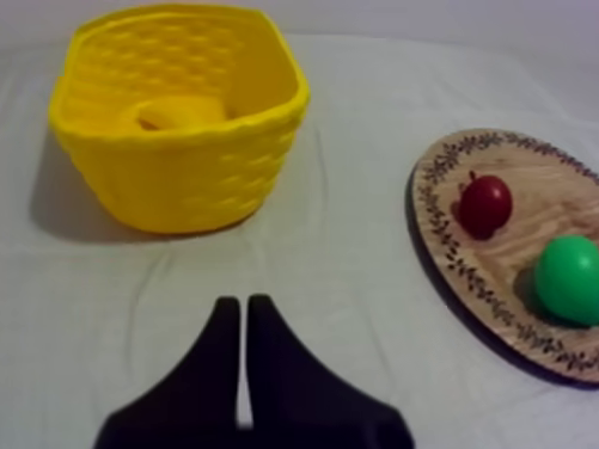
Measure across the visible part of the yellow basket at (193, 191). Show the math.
Actual size ~ 18.2 cm
Edge pixels: (49, 118), (303, 118)
Size in pixels = 303 - 49 = 254 px
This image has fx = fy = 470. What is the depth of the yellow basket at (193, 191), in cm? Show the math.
Distance from the camera = focal length * actual size / size in pixels = 470 * 18.2 / 254 = 33.7 cm
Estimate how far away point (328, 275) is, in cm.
36.0
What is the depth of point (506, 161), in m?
0.46
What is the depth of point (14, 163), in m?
0.45
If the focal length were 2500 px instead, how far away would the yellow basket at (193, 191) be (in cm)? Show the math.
Distance from the camera = focal length * actual size / size in pixels = 2500 * 18.2 / 254 = 179.1 cm
